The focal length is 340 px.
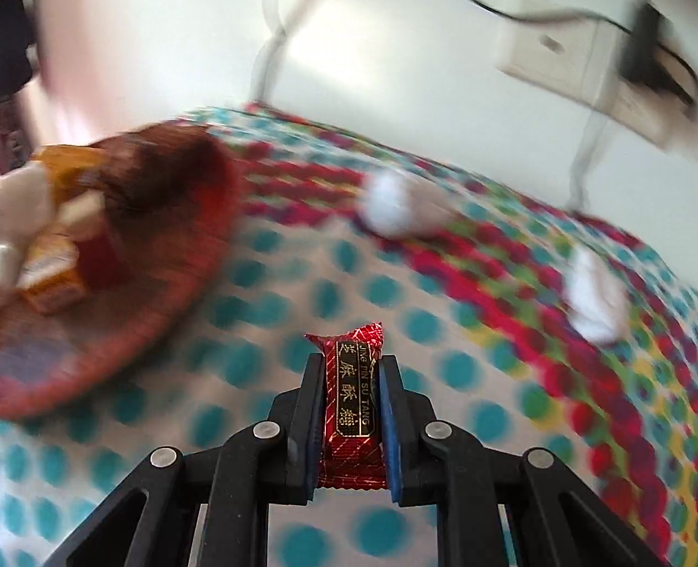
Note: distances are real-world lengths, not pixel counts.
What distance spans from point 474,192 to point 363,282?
6.49 inches

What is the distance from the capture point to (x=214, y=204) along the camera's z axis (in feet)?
0.86

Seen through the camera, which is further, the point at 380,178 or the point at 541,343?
the point at 380,178

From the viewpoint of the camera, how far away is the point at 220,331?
0.18 metres

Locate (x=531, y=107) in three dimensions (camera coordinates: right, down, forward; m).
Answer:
(0.171, -0.164, 0.253)

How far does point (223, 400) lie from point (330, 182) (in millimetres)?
214

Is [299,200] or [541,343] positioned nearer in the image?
[541,343]

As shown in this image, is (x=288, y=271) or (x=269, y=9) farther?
(x=269, y=9)

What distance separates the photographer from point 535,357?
184mm

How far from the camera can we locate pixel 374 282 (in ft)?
0.72

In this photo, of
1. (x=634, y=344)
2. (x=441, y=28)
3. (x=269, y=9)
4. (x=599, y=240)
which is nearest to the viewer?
(x=634, y=344)

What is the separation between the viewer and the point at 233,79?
0.40 m

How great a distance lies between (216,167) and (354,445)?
260 mm

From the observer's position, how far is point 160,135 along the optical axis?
229 millimetres

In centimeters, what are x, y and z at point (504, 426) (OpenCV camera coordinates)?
(8.2, 7.6, 15.5)

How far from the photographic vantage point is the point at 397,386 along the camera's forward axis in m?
0.10

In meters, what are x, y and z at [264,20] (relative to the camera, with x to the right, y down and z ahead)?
(-0.104, -0.322, 0.314)

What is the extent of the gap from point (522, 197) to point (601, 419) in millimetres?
230

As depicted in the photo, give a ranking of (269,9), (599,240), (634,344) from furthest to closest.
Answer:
1. (269,9)
2. (599,240)
3. (634,344)

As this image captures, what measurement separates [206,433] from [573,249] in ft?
1.02

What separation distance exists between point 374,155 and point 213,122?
8.81 inches

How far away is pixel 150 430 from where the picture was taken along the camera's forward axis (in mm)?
139

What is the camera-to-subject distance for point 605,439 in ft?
0.47
